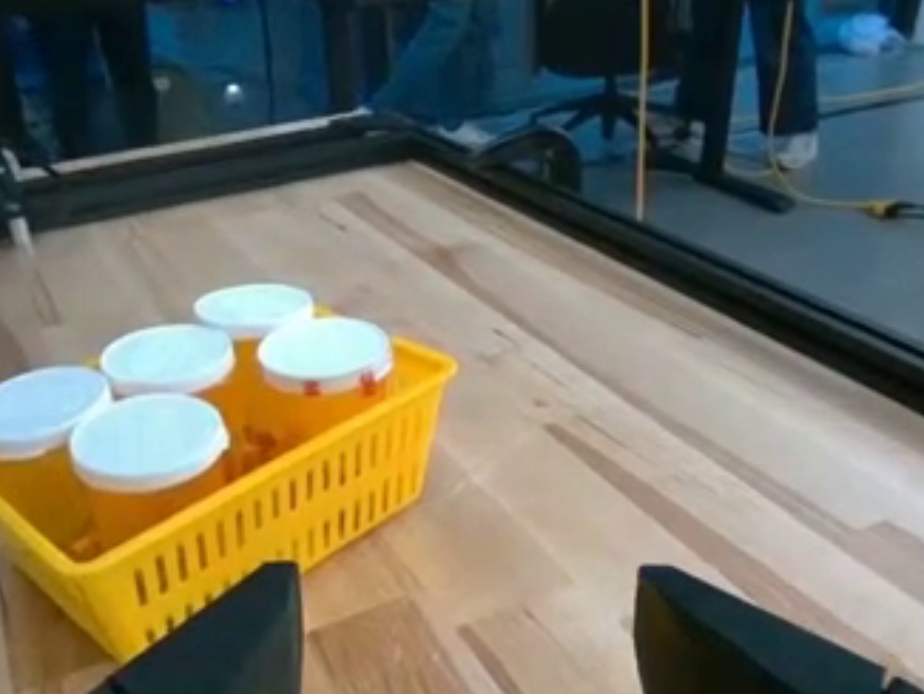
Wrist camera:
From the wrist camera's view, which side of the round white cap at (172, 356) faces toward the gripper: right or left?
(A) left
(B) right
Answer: B
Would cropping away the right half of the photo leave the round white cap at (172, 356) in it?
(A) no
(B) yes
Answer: B
